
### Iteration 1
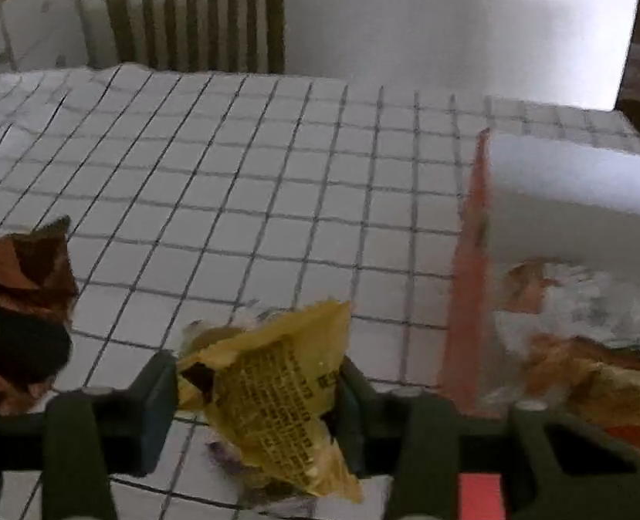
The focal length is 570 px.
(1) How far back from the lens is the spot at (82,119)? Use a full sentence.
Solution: The estimated depth of the spot at (82,119) from the camera is 56.4 cm.
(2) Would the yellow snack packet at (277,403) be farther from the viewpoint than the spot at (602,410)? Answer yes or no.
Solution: No.
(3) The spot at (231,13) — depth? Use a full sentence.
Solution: Measured from the camera, the spot at (231,13) is 111.6 cm away.
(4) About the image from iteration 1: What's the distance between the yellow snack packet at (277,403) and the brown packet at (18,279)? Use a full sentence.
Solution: In the real scene, the yellow snack packet at (277,403) and the brown packet at (18,279) are separated by 10.5 cm, point to point.

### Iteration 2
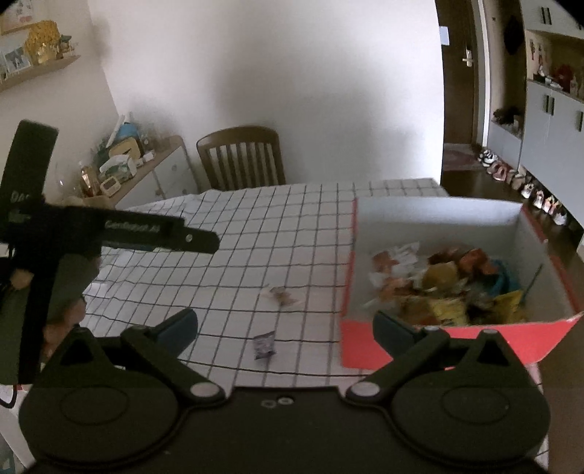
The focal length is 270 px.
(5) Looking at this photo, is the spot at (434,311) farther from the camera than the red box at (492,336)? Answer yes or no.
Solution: Yes.
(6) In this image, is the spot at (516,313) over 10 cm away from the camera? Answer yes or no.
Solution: Yes.
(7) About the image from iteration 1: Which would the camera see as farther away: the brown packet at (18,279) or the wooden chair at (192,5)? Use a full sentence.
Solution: Ranking the brown packet at (18,279) and the wooden chair at (192,5) by depth, the farther comes out as the wooden chair.

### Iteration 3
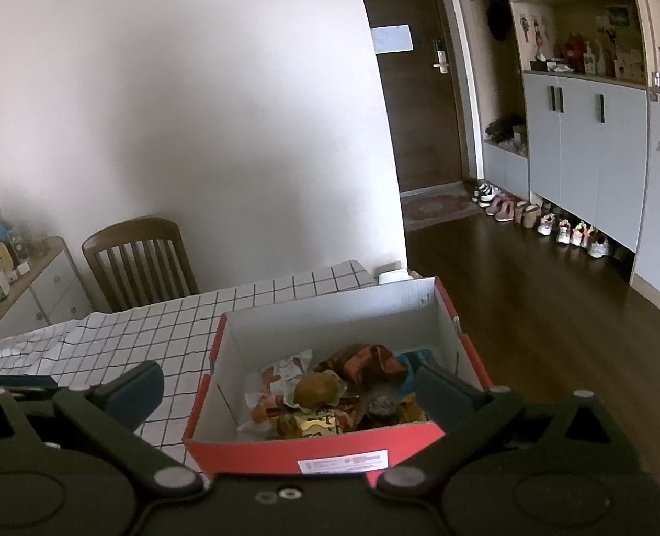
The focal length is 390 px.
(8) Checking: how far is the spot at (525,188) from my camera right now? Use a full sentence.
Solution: In camera coordinates, the spot at (525,188) has a depth of 241.3 cm.
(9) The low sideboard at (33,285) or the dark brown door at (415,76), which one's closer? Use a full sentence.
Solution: From the camera's viewpoint, the closer of the dark brown door at (415,76) and the low sideboard at (33,285) is the low sideboard.
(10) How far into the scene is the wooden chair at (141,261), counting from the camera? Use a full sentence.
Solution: From where the picture was taken, the wooden chair at (141,261) is about 131.8 cm away.
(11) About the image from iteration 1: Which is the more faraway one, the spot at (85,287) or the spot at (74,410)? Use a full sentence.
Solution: When the spot at (85,287) and the spot at (74,410) are compared by camera distance, the farther is the spot at (85,287).
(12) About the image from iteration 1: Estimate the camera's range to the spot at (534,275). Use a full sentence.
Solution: The z-distance from the camera to the spot at (534,275) is 36.2 cm.
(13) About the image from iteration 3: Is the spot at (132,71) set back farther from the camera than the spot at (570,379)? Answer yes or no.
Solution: No.
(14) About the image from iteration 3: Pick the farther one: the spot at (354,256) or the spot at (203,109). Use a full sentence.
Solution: Comparing the spot at (203,109) and the spot at (354,256), the more distant object is the spot at (354,256).
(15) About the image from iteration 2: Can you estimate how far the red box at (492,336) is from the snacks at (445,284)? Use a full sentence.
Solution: Taking depth into account, the snacks at (445,284) and the red box at (492,336) are 23.7 cm apart.
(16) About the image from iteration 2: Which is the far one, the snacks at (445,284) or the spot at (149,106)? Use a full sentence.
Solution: Given the snacks at (445,284) and the spot at (149,106), the farther one from the lens is the spot at (149,106).
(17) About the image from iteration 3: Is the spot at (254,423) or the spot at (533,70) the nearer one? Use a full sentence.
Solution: Comparing the spot at (254,423) with the spot at (533,70), the nearer to the camera is the spot at (254,423).
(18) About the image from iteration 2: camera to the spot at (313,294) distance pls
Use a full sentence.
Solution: From where the picture was taken, the spot at (313,294) is about 39.4 cm away.
